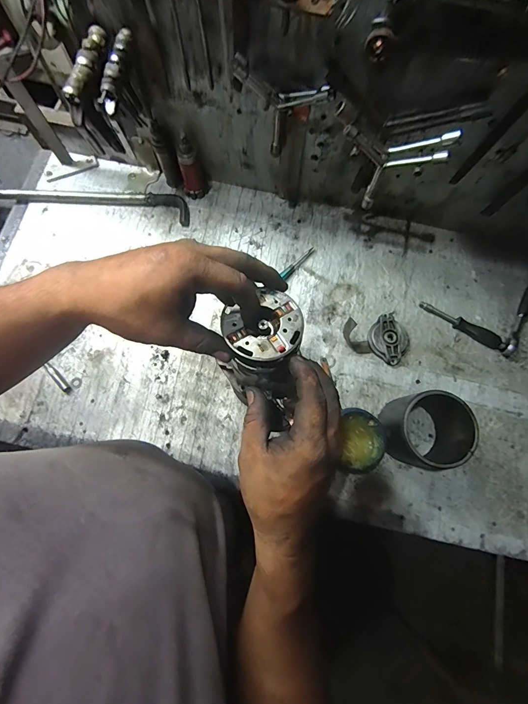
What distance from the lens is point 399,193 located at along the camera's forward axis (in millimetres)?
628

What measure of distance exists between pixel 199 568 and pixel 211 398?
0.331 m

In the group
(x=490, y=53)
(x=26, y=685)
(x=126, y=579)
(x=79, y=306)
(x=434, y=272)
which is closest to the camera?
(x=26, y=685)

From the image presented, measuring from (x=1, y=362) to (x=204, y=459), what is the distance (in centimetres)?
34.3

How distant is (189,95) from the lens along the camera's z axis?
532 mm

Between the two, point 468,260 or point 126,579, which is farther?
point 468,260

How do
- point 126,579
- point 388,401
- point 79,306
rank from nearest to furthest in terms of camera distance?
point 126,579, point 79,306, point 388,401

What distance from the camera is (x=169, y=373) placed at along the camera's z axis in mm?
609

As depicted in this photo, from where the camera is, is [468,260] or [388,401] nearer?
[388,401]

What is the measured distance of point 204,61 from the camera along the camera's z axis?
1.538 ft

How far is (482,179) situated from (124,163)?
67.2 cm

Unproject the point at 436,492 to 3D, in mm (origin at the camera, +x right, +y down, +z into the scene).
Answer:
(288, 235, 570)

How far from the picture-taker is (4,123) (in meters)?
0.752

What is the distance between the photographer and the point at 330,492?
56.8cm

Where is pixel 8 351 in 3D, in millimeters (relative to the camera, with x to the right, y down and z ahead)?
(-230, -1, 307)

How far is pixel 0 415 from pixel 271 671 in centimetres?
57.4

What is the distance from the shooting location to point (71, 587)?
0.213m

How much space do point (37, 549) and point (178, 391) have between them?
1.275 feet

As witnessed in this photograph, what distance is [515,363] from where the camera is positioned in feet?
2.037

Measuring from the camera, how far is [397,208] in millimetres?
670

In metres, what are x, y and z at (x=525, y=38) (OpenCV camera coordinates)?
(0.276, -0.330, 0.360)

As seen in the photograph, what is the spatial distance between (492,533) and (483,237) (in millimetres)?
542

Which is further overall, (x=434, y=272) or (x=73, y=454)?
(x=434, y=272)
